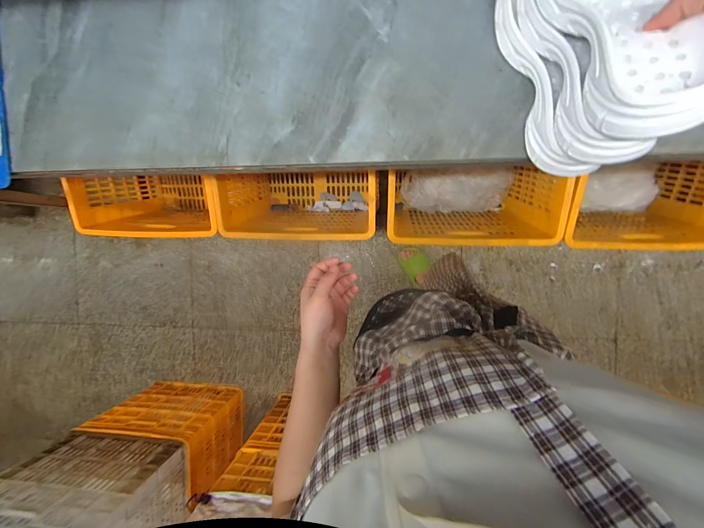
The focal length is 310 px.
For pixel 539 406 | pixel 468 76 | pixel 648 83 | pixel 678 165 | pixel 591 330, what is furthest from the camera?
pixel 591 330

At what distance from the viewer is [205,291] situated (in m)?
1.557

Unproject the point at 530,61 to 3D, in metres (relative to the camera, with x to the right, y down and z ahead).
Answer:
(0.210, -0.238, 0.370)

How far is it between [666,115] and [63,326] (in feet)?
7.953

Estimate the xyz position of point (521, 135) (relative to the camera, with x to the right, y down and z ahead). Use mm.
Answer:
(216, -163, 400)

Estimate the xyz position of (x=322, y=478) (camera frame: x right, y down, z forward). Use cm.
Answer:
(-2.2, 16.1, 23.5)

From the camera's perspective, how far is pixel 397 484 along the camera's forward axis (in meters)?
0.206

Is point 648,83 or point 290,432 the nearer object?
point 648,83

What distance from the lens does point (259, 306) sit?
4.891 feet

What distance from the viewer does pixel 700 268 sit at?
1.237m

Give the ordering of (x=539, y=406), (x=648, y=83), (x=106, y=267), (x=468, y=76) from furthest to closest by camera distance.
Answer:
(x=106, y=267), (x=468, y=76), (x=648, y=83), (x=539, y=406)

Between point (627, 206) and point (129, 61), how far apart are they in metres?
1.483

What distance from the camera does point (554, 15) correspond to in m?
0.328

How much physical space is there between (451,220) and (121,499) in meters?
1.273

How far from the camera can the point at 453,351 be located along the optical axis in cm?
27.6

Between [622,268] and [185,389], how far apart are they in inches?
78.97

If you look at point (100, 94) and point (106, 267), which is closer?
point (100, 94)

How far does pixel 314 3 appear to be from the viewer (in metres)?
0.421

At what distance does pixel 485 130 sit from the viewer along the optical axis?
0.407 meters

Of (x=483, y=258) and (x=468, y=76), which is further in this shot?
(x=483, y=258)

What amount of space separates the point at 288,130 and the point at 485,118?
26.3 centimetres

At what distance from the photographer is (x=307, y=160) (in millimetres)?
437

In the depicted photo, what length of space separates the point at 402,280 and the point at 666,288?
1030 millimetres
